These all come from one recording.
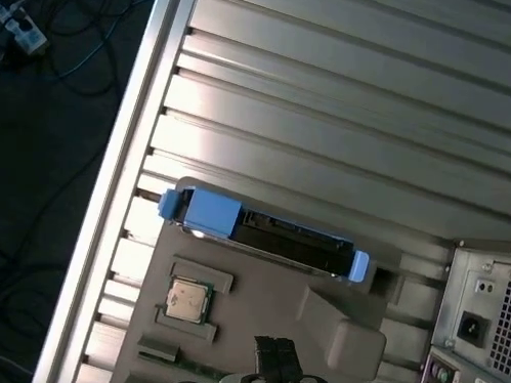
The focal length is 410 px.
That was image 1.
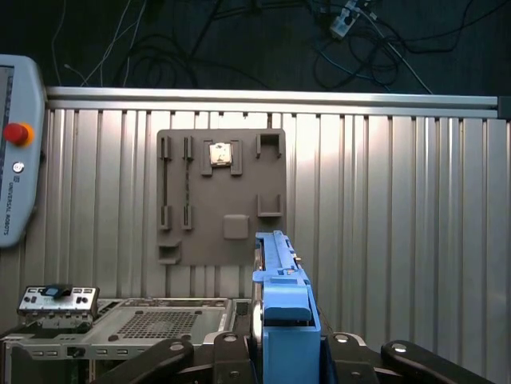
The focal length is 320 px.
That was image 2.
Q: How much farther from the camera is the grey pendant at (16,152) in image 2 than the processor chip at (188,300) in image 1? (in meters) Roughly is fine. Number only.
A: 0.13
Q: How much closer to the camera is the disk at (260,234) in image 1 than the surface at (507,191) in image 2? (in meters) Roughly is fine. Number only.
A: 0.30
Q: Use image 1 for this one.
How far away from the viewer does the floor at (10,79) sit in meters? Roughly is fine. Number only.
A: 1.17
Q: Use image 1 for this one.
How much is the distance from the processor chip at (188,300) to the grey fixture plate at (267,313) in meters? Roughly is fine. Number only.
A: 0.07
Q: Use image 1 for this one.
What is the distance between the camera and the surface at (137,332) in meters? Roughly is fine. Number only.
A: 0.35
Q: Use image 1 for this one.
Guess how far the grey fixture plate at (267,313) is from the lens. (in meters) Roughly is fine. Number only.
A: 0.36
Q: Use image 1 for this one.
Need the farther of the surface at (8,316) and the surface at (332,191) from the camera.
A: surface at (8,316)
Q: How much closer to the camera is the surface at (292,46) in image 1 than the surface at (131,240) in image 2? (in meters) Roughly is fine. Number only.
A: 0.12
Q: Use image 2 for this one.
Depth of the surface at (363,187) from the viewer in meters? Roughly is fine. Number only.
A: 0.52
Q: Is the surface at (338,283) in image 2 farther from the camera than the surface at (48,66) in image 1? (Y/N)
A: N
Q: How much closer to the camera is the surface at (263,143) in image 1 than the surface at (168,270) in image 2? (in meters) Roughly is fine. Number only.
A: 0.13
